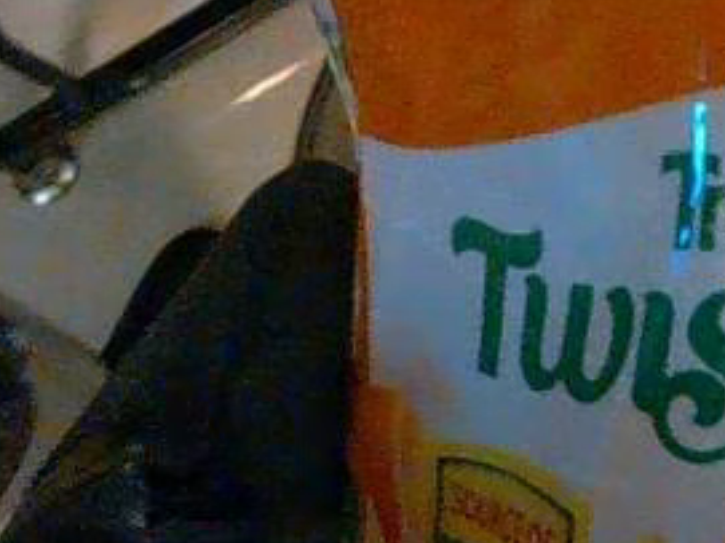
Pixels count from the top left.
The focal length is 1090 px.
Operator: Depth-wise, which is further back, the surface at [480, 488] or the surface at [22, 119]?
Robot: the surface at [22, 119]
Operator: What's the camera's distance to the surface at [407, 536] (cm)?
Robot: roughly 7.1 centimetres
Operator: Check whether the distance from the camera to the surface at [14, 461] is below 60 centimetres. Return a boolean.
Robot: true
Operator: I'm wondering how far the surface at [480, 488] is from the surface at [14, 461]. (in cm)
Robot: roughly 37.8 centimetres
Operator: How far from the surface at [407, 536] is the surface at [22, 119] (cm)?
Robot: roughly 66.1 centimetres
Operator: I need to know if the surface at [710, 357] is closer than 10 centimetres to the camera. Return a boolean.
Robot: true
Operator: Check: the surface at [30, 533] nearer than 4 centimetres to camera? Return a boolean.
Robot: false
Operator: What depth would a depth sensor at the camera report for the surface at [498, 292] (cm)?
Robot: roughly 6.4 centimetres
